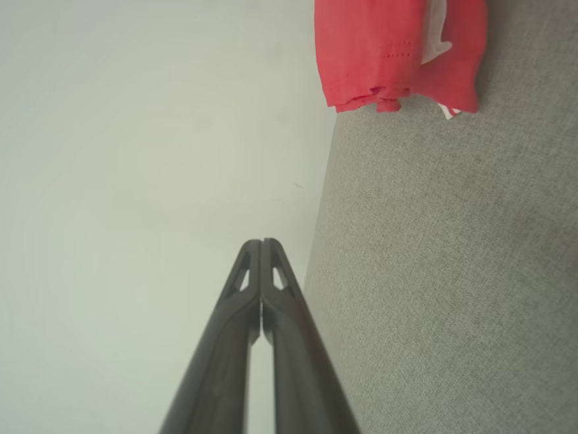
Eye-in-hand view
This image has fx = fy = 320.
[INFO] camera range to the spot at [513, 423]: 14.3cm
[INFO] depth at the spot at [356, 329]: 30.7cm
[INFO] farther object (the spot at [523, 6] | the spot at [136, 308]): the spot at [136, 308]
